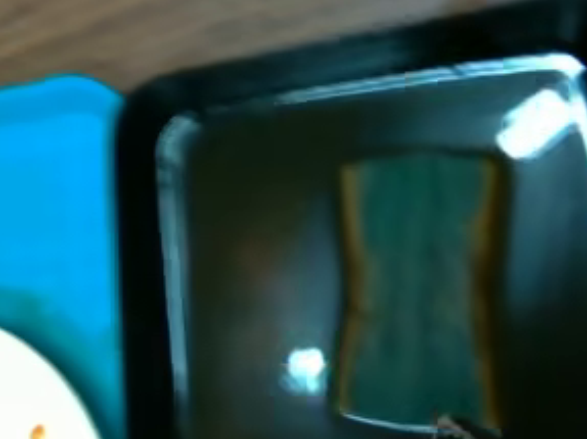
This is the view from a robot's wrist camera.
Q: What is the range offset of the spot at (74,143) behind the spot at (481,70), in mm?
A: Looks like 48 mm.
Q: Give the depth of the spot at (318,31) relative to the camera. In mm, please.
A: The spot at (318,31) sits about 290 mm away.
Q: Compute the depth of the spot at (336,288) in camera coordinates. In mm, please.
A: It's about 272 mm away.
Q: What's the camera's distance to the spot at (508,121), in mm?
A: Maybe 262 mm.
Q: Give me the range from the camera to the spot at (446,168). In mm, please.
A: I'd say 259 mm.
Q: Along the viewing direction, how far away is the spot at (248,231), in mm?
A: The camera is 284 mm from the spot at (248,231).
